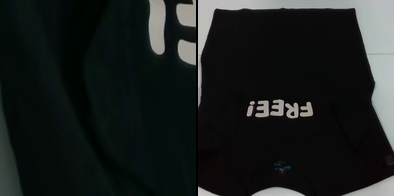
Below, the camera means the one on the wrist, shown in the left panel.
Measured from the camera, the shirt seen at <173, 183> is 278 mm away.
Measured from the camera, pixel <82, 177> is 195 mm away.
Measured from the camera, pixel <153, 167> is 270 mm away.
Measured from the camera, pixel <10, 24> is 213 mm away.
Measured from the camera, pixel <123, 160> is 257 mm away.
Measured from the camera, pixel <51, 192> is 196 mm away.
